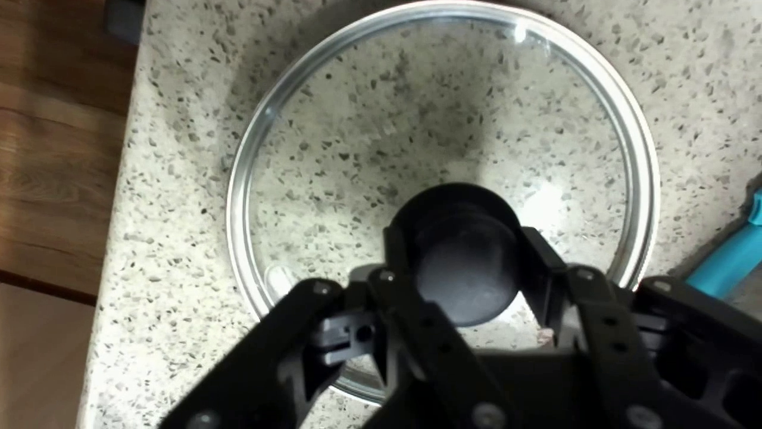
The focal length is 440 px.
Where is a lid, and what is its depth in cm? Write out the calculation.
Pixel: (453, 91)
Endpoints: (233, 168), (649, 134)
Size in pixels = √((649 − 233)² + (168 − 134)²) = 417 px
Real size ≈ 18.7 cm
Distance = focal length × real size ÷ size in pixels = 440 × 18.7 ÷ 417 = 19.7 cm
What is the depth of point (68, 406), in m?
0.791
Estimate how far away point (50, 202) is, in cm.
107.9
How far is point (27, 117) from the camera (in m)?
1.019
